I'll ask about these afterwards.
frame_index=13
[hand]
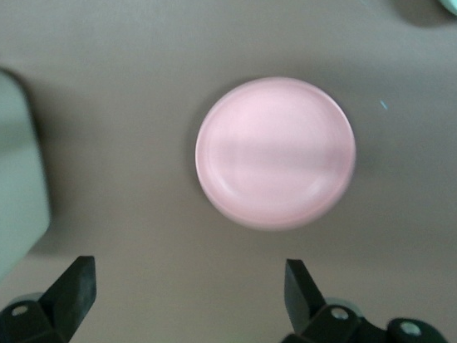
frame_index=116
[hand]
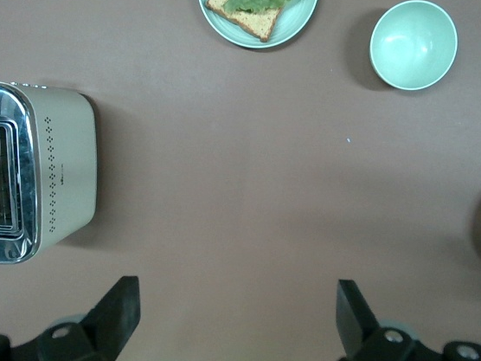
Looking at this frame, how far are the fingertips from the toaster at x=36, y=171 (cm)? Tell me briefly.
It's 40.9cm.
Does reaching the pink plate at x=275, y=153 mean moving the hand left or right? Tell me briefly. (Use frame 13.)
I'd say right.
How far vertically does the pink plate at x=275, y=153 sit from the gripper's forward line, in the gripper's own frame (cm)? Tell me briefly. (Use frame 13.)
Just 4.1cm up.
